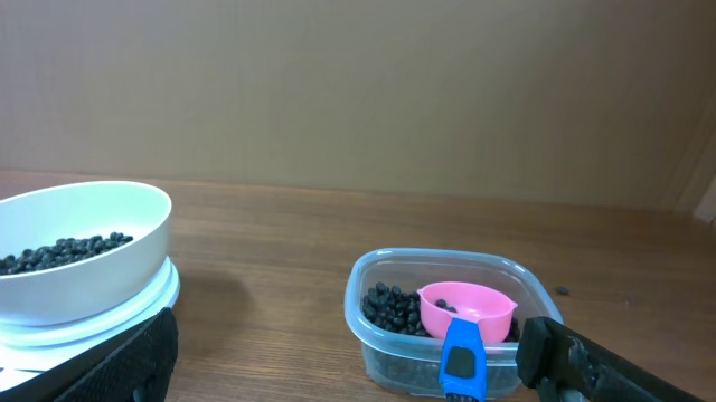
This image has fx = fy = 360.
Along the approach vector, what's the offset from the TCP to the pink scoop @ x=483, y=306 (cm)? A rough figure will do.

About 18 cm

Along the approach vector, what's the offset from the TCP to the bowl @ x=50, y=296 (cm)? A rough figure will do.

About 13 cm

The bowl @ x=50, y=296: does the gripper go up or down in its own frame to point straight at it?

Down

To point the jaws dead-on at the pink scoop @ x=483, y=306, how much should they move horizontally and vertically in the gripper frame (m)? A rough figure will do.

Right by 0.11 m and down by 0.15 m

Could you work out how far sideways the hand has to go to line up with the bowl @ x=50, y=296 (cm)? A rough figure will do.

Left by 21 cm

